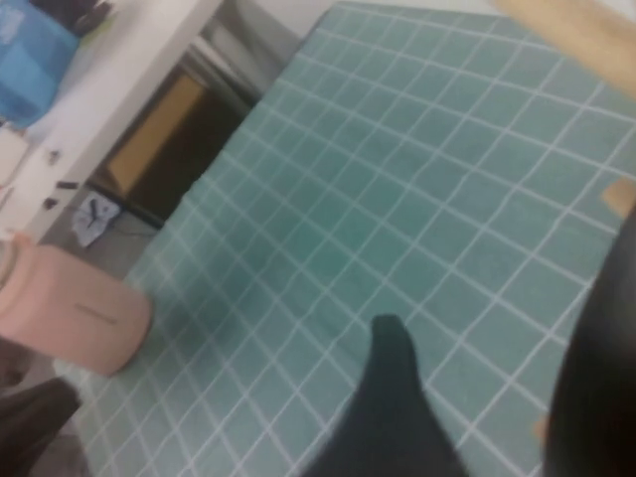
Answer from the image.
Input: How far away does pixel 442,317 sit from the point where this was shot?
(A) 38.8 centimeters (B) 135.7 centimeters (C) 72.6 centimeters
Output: A
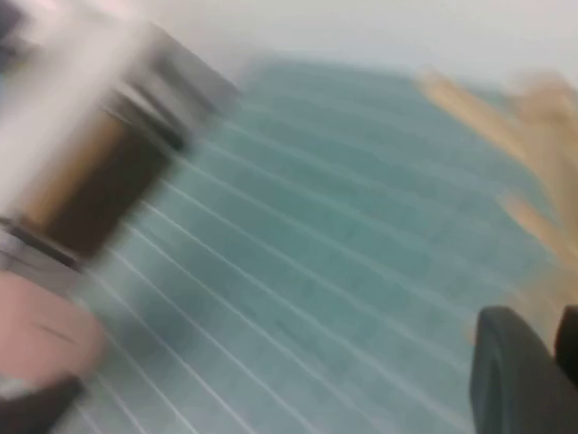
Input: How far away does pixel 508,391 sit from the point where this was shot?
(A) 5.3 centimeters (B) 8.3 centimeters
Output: B
